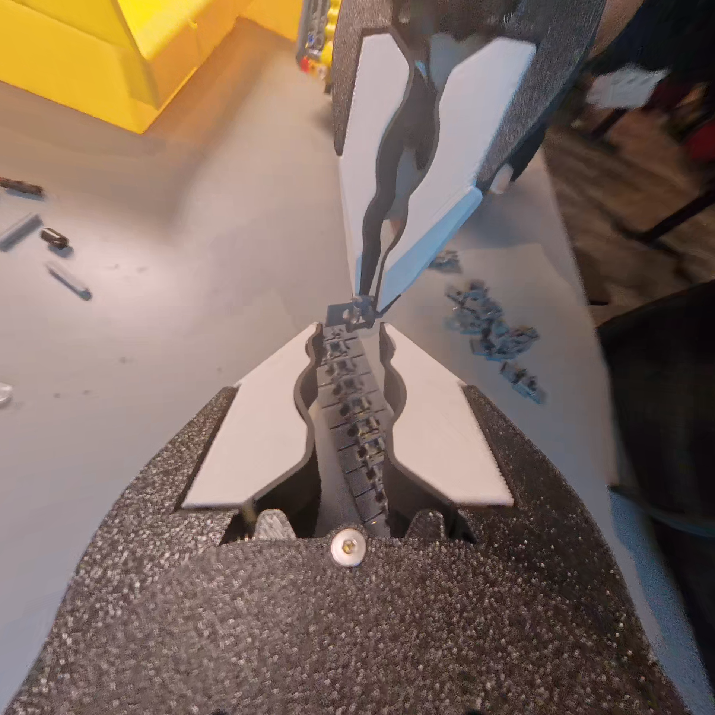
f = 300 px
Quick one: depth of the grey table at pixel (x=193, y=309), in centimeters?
16.7 centimeters, roughly.
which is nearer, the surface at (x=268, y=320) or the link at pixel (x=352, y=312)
The link at pixel (x=352, y=312).
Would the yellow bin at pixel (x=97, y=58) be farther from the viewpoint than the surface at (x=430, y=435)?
yes
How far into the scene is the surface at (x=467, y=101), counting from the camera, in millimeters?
105 millimeters.
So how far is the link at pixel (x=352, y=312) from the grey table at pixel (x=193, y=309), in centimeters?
That's roughly 9.2 centimeters.
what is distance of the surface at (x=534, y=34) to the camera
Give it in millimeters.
Looks like 93 millimeters.
